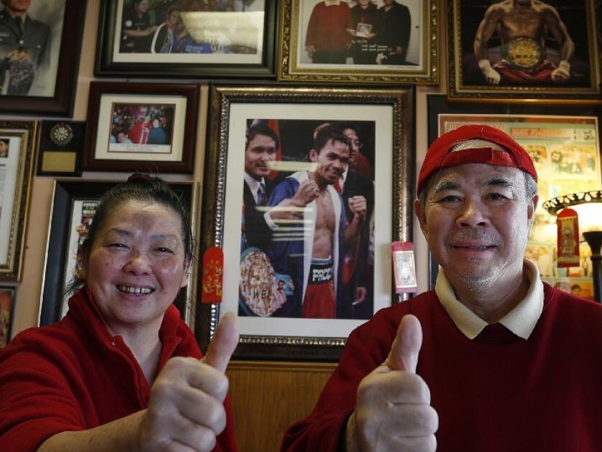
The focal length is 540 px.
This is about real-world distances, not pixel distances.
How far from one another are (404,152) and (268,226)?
2.34 ft

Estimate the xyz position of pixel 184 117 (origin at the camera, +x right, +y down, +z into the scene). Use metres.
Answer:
(-0.56, -0.52, 2.60)

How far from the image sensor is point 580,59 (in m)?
2.48

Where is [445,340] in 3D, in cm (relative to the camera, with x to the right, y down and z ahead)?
(30, 23, 109)

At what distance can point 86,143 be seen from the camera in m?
2.60

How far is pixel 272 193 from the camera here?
2.49 metres

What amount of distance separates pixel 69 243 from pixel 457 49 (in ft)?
6.72

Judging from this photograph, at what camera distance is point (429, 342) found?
3.63 feet

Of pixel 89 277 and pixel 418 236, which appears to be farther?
pixel 418 236

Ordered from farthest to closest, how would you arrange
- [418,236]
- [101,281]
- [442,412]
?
[418,236] > [101,281] > [442,412]

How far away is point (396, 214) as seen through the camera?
2.42m

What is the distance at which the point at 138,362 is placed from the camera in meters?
1.28

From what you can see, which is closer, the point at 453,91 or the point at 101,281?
the point at 101,281

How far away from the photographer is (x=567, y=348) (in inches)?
40.5

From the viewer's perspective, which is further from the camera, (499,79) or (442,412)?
(499,79)

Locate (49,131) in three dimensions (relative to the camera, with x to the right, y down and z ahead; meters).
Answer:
(-1.21, -0.46, 2.65)

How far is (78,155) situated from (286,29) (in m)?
1.17

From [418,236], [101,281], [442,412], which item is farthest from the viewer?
[418,236]

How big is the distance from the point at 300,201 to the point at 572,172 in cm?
127

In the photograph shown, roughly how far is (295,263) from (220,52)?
3.62 ft

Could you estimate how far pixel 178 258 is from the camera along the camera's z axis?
133 centimetres

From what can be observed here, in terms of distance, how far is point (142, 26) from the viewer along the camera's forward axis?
2.70 meters

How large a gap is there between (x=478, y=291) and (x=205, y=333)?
5.14 ft
